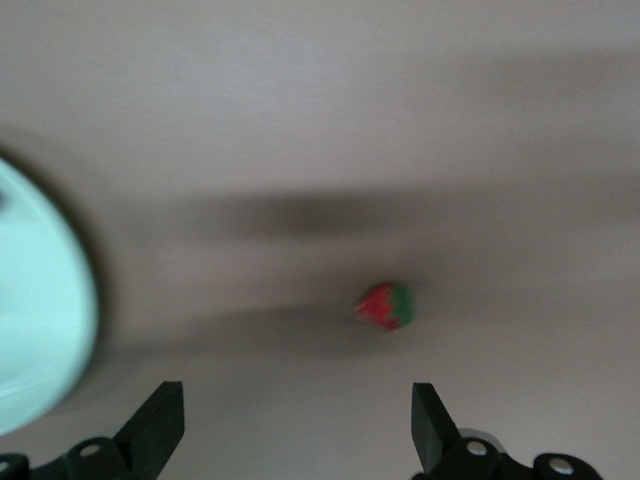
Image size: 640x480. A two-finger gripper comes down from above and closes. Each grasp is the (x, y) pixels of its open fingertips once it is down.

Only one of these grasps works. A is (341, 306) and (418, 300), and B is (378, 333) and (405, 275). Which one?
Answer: B

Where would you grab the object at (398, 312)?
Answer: [[379, 336], [398, 271]]

